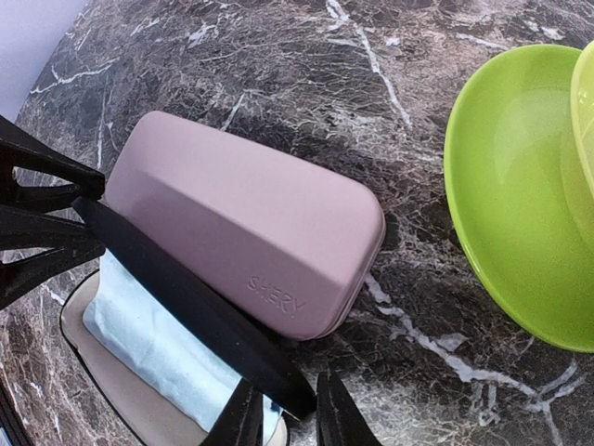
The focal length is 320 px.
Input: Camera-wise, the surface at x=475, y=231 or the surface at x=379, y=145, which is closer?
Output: the surface at x=475, y=231
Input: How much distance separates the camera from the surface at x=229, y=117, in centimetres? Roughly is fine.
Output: 19 cm
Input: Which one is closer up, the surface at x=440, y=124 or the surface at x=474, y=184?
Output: the surface at x=474, y=184
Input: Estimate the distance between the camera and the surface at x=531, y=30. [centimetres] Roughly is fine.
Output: 13 cm
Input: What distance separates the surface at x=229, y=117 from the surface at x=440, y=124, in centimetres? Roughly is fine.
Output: 13 cm
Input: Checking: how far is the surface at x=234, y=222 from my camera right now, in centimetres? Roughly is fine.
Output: 14 cm
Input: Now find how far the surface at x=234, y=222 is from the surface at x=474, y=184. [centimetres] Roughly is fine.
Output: 11 cm
